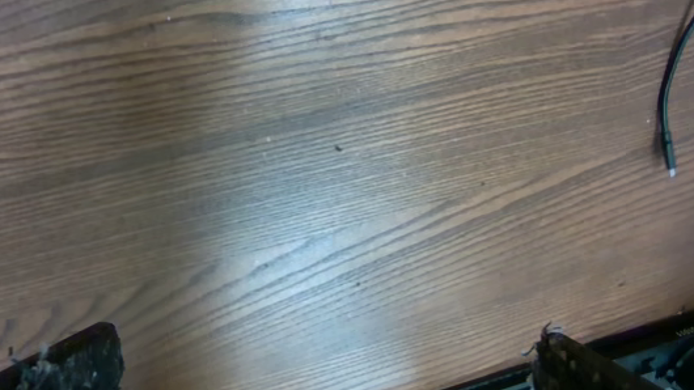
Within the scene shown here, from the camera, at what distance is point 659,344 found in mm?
415

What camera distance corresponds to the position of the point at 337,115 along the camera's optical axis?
274mm

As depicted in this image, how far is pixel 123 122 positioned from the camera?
24.7 cm

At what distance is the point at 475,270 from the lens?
357 millimetres

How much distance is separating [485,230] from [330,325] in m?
0.15

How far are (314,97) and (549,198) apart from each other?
0.20m

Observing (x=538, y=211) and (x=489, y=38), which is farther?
(x=538, y=211)

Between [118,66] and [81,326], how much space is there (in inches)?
7.51

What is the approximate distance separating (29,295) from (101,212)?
83 mm

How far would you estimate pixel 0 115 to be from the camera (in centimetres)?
23.1

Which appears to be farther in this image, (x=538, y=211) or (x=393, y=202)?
(x=538, y=211)

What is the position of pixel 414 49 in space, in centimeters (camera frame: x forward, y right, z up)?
(26.7, 4.2, 9.1)

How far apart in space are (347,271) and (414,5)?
19.1 cm

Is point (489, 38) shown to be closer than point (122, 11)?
No

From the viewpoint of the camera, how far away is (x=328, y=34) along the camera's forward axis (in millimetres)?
252

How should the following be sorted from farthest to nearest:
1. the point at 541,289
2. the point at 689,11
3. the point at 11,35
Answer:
1. the point at 541,289
2. the point at 689,11
3. the point at 11,35

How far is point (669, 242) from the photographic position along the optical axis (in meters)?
0.39

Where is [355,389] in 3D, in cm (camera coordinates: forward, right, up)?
(38.8, 0.8, -17.8)

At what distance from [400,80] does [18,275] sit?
0.28 meters

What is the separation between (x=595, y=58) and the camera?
0.30 metres

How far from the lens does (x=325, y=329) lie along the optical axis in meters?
0.35

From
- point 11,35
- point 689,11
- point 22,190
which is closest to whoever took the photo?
point 11,35

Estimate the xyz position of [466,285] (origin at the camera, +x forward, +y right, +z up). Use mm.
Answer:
(362, 101, -77)
